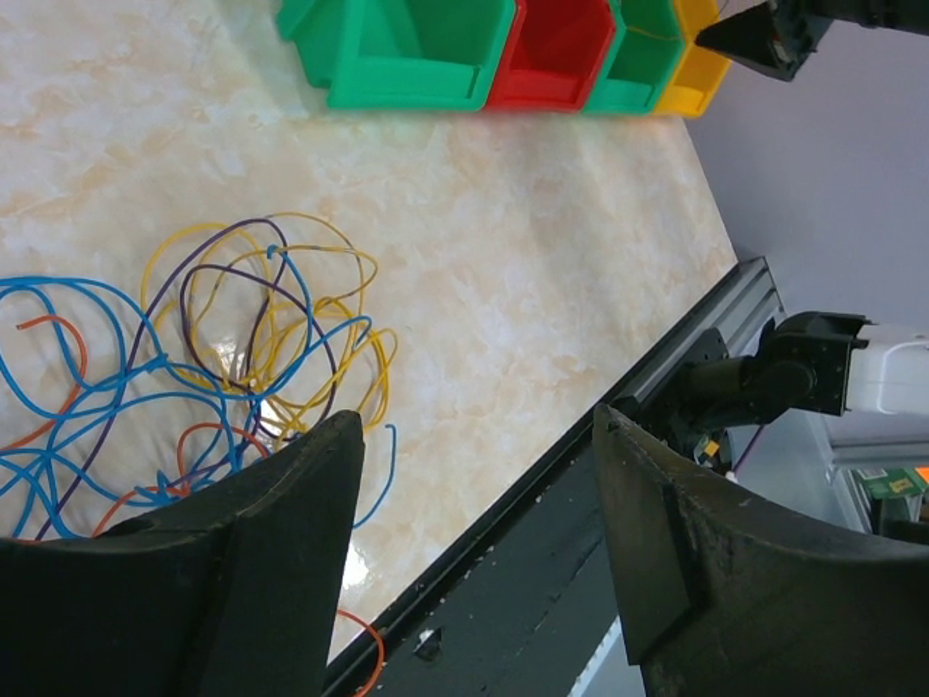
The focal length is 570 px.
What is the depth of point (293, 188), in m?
0.312
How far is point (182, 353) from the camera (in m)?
0.258
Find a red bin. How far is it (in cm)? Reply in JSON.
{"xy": [559, 39], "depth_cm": 45.1}
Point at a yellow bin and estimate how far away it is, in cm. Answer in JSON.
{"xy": [694, 83], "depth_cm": 61.7}
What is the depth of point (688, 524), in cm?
8.1
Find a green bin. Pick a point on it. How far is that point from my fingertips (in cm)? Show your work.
Where the fingertips would meet: pixel (475, 422), depth ≈ 14.9 cm
Green bin: pixel (382, 66), depth ≈ 31.0 cm
Forward = object depth - fingertip depth = 31.0 - 14.9 = 16.1 cm
Right of the fingertips ≈ -5.0 cm
Down from the fingertips ≈ -17.5 cm
Distance = √(forward² + right² + down²) = √(16.1² + (-5.0)² + (-17.5)²) = 24.3 cm
